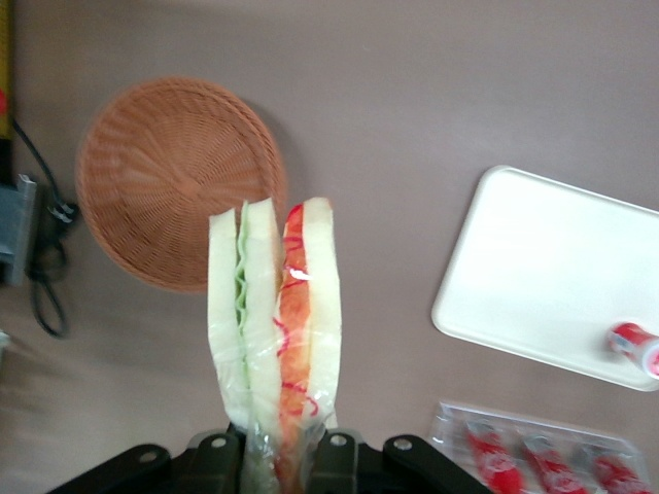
Operator: Which one's nearer, the cream tray located at <550, 274> or the sandwich located at <276, 320>?
Robot: The sandwich.
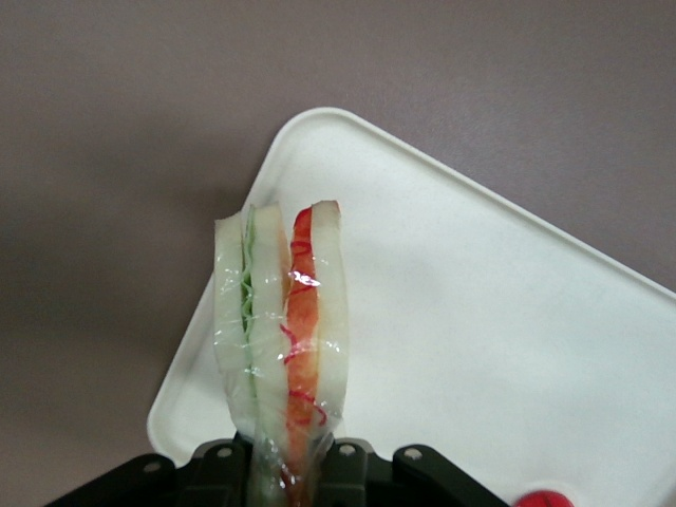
Operator: Which one's nearer, the spot at pixel <656, 144> or the sandwich located at <280, 327>?
Robot: The sandwich located at <280, 327>.
